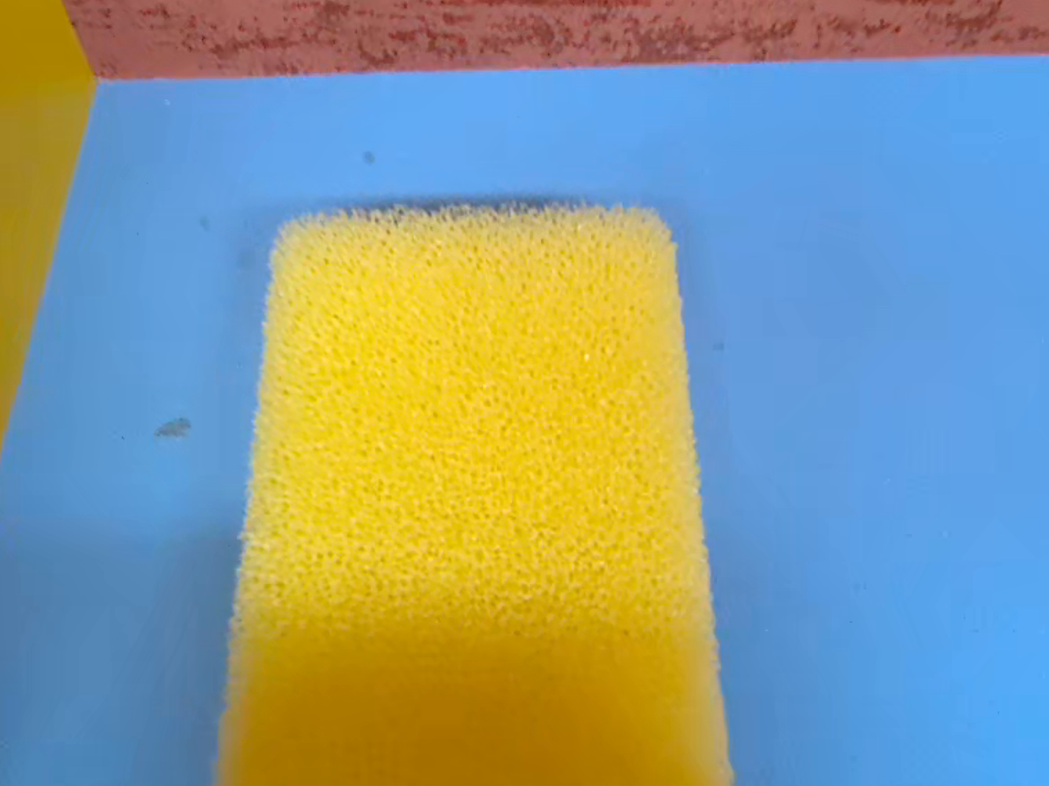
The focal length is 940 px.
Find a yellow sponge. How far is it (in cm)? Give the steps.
Pixel: (471, 581)
Edge pixels: (238, 579), (709, 588)
Span in the image = √((709 - 238)² + (588 - 579)²) = 471 px
Physical span ≈ 6.9 cm
Distance = focal length · physical span / span in the image = 940 · 6.9 / 471 = 13.8 cm
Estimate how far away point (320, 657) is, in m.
0.133
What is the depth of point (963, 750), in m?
0.146
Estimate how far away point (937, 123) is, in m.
0.204
